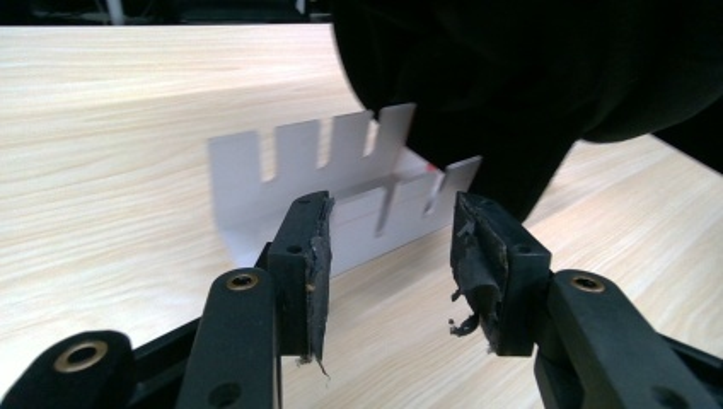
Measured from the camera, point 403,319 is two hundred fourteen millimetres away.
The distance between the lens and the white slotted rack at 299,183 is two hundred forty-two millimetres.
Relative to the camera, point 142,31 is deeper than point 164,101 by eighty millimetres.
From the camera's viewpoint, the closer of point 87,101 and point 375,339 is point 375,339.
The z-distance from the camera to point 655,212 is three hundred fifty-eight millimetres.
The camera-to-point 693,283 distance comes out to two hundred ninety-three millimetres.
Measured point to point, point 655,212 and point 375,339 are three hundred twenty-six millimetres apart.
